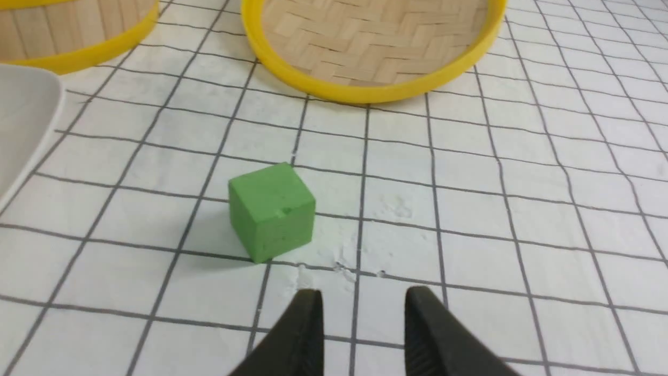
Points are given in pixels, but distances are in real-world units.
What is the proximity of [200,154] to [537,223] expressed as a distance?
0.719 ft

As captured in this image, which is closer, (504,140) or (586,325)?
(586,325)

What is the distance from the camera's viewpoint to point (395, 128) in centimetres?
36.2

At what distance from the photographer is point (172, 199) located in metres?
0.284

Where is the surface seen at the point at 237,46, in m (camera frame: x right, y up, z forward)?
(-0.082, 0.120, 0.419)

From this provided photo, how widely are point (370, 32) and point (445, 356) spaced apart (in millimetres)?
379

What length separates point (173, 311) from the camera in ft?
0.764

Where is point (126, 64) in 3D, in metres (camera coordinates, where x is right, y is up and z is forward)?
(-0.159, 0.094, 0.380)

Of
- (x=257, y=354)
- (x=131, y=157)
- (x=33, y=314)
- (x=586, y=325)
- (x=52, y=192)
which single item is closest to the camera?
(x=257, y=354)

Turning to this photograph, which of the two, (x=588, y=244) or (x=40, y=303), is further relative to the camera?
(x=588, y=244)

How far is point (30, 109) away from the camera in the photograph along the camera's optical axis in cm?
30.8

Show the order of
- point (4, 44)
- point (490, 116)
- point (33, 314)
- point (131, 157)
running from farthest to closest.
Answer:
point (490, 116)
point (4, 44)
point (131, 157)
point (33, 314)

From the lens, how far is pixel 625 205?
12.96 inches

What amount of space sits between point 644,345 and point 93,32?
403mm

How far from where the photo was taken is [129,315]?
22.9 centimetres

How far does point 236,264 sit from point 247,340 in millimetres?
45

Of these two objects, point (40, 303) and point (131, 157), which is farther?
point (131, 157)

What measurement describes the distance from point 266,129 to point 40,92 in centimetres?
14.2

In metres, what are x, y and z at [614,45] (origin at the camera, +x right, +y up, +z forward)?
(0.299, 0.153, 0.520)

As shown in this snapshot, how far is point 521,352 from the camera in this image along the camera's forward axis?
238mm

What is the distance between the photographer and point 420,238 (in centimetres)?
28.5

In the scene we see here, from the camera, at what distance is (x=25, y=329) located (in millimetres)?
219

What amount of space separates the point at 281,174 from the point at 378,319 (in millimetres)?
90
